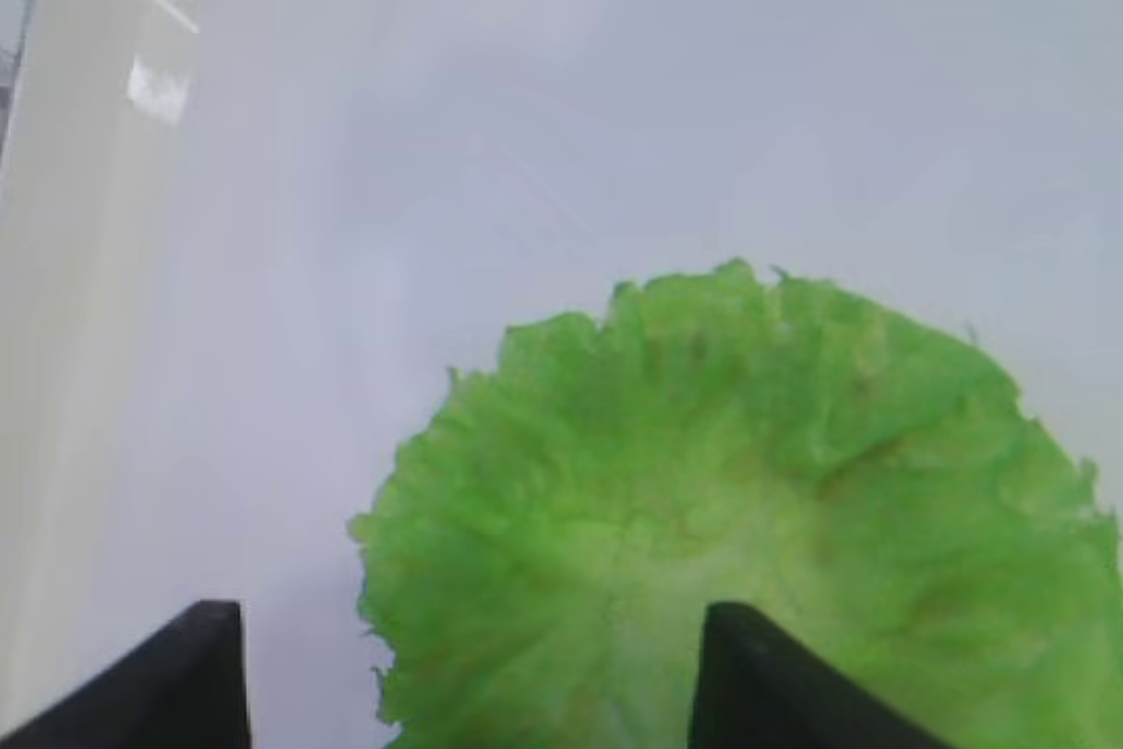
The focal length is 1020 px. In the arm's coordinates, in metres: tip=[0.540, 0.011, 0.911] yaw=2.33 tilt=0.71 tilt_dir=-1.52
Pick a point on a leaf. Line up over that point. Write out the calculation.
Leaf: at (698, 501)
Where the gripper would land: (637, 642)
Error right in the picture ≈ 0.010 m
Error up in the picture ≈ 0.022 m
Picture right, in the arm's axes = (cos(yaw), sin(yaw)) = (cos(2.33), sin(2.33)) = (-0.688, 0.725)
Picture up, in the arm's axes = (-sin(yaw), cos(yaw)) = (-0.725, -0.688)
Move = error right × picture right + error up × picture up = 0.010 × (-0.688, 0.725) + 0.022 × (-0.725, -0.688) = (-0.023, -0.008) m
New position = tip + move = (0.540, 0.011) + (-0.023, -0.008) = (0.517, 0.003) m
Distance to move = √((-0.023)² + (-0.008)²) = 0.024 m
Already lined up (within 0.02 m)? 0.024 ≥ 0.02, so no
